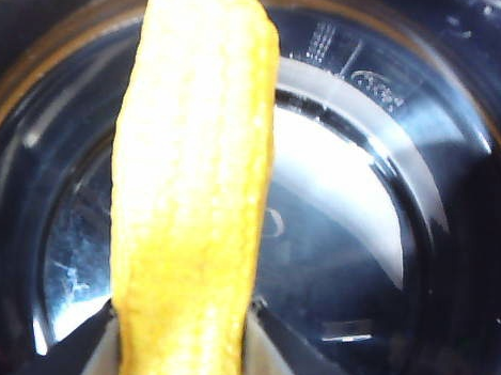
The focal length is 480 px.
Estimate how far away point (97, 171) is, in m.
0.18
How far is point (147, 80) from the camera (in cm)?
11.3
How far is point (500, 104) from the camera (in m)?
0.14
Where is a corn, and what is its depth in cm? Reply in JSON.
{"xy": [193, 140], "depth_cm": 11.1}
